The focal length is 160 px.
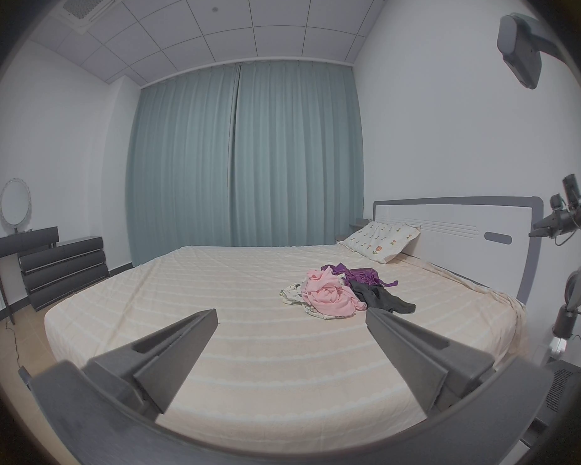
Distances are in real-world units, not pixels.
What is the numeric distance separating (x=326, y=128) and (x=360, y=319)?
2.050m

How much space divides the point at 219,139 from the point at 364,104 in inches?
72.85

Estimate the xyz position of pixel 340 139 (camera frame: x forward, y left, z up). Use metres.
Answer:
(1.810, -0.619, 1.162)

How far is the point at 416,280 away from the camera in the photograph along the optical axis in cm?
71.7

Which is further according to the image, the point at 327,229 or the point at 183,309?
the point at 327,229

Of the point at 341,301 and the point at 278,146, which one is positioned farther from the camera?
the point at 278,146

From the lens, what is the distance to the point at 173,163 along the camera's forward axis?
5.665 ft

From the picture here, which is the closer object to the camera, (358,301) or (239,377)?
(239,377)

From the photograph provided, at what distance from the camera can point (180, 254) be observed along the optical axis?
1221mm

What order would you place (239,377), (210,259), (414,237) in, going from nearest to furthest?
(239,377), (414,237), (210,259)

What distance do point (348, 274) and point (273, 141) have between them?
5.663ft

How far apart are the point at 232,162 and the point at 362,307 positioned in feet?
6.328

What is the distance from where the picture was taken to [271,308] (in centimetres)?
56.9

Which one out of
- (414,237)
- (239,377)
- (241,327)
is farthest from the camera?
(414,237)

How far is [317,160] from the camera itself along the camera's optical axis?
1.822 m

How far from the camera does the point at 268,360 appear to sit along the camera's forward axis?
34.0cm

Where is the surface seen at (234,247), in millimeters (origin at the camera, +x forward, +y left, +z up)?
(1534, 548, -148)

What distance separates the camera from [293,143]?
178.2 cm

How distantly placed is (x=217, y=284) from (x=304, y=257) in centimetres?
66.3

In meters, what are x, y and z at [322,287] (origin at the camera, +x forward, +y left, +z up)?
(0.548, -0.112, -0.191)

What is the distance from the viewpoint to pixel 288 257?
123.6 cm

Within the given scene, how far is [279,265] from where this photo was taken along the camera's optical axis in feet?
3.456

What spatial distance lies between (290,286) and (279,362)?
377mm
